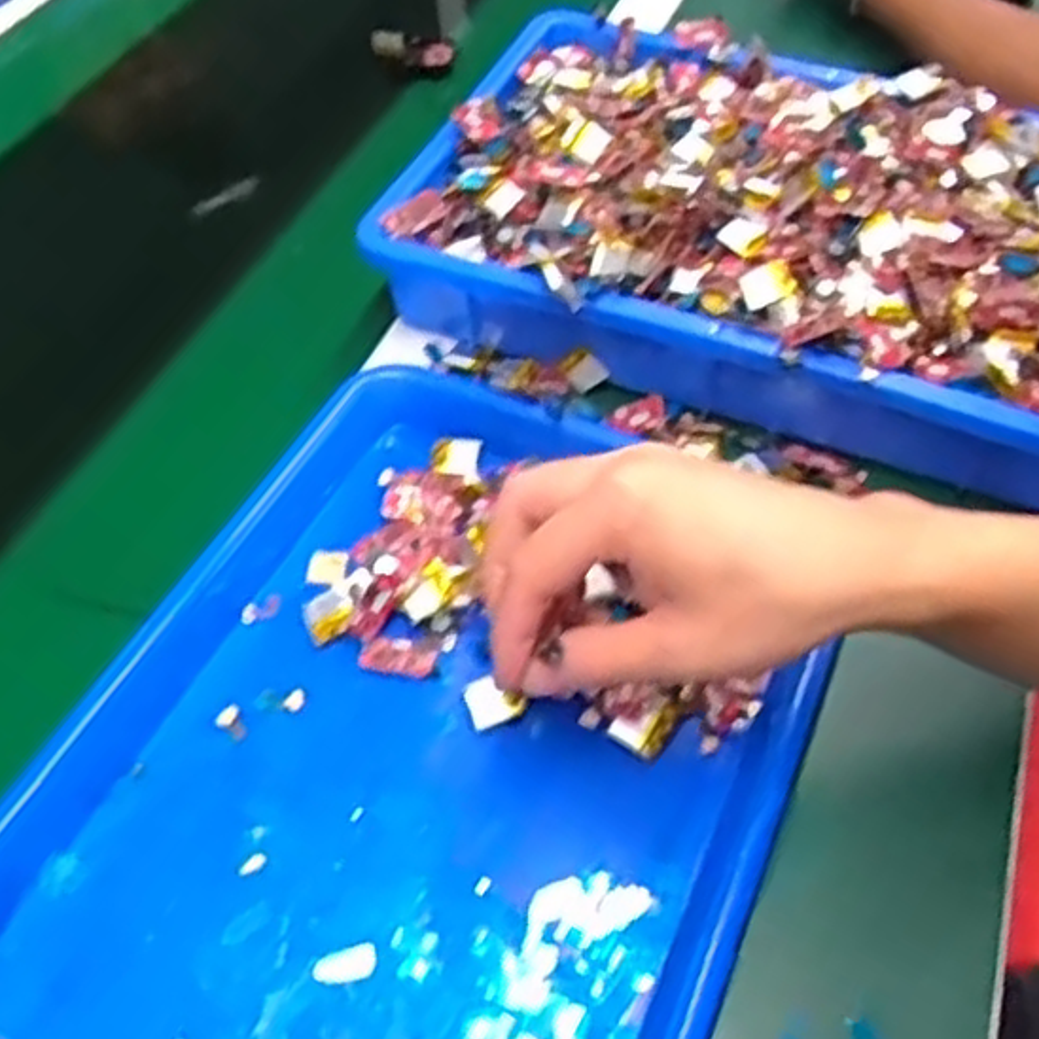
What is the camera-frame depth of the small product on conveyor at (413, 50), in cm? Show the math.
Edges: (369, 43), (456, 59)
Real size parallel to the image plane ≈ 6.1 cm
Size in the image = √((456 - 369)² + (59 - 43)²) = 88 px
Focal length ≈ 1140 px
Distance = focal length × real size / size in the image = 1140 × 6.1 / 88 = 79.0 cm
